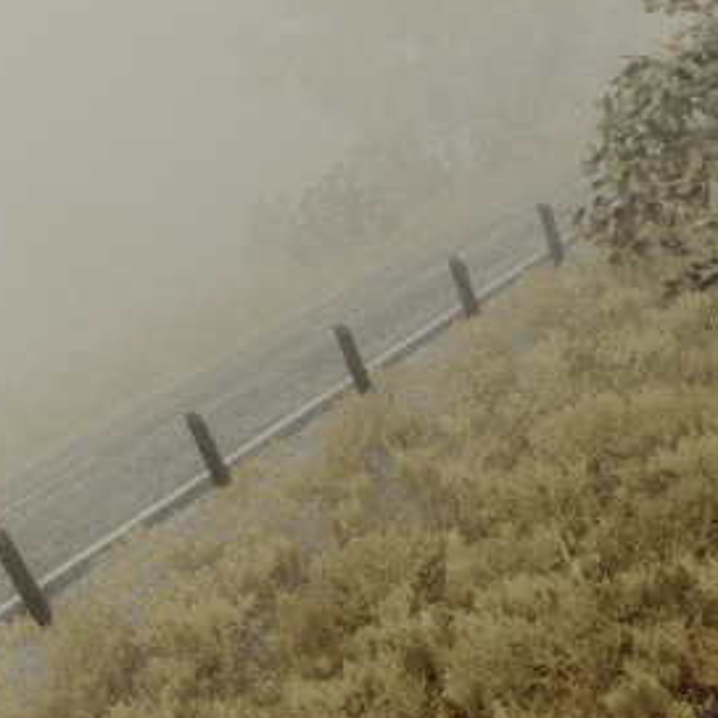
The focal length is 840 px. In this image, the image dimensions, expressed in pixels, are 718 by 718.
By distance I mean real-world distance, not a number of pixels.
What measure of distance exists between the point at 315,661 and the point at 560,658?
1569mm

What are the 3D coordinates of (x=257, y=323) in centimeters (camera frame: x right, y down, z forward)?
(-284, -78, 2305)

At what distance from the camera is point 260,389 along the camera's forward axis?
525 inches

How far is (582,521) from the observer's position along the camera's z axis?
19.6 feet

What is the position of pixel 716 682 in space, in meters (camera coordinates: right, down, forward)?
(1.63, 1.52, 3.92)

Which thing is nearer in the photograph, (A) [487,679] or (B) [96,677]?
(A) [487,679]

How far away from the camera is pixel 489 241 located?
18734 mm

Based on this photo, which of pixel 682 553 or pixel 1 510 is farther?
pixel 1 510

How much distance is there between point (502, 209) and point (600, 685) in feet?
64.5

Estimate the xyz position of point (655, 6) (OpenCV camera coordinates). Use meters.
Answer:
(2.61, -3.07, 8.72)

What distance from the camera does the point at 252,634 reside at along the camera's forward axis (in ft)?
18.9

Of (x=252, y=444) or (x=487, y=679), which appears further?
(x=252, y=444)

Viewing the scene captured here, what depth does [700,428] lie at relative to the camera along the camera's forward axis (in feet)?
22.3

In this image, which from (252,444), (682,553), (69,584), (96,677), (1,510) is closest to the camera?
(682,553)

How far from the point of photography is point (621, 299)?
9765mm

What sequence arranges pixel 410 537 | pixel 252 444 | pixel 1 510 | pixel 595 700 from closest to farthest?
pixel 595 700
pixel 410 537
pixel 252 444
pixel 1 510

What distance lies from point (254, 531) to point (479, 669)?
3.22 meters

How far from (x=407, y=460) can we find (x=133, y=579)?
2.83 metres

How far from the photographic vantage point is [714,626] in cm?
468

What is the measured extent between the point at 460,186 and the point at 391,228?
25.6ft

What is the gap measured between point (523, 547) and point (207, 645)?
222 centimetres

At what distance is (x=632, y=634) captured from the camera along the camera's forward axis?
459 centimetres
